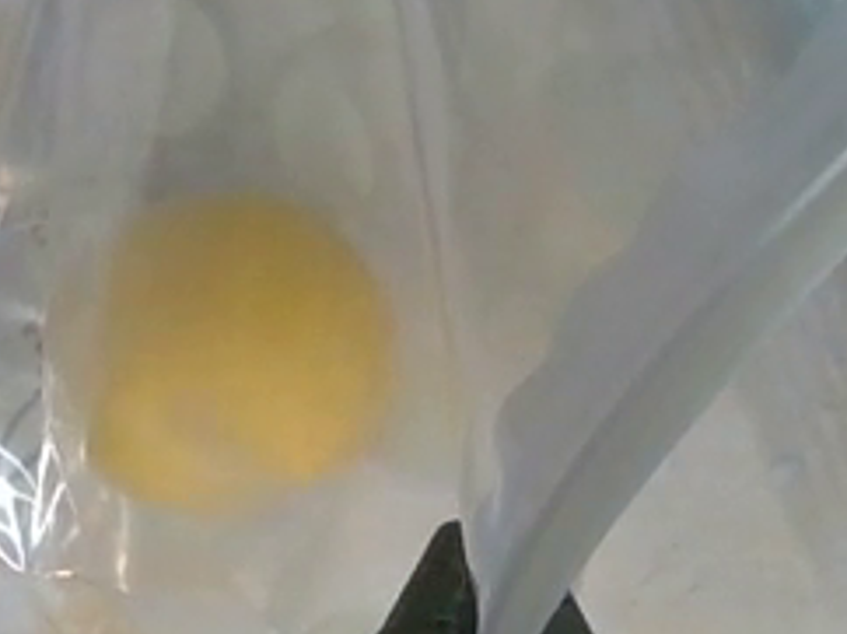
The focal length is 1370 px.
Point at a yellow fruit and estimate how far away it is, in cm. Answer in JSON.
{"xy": [239, 352], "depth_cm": 29.0}
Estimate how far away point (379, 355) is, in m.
0.30
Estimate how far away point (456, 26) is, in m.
0.29
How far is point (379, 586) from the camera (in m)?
0.31
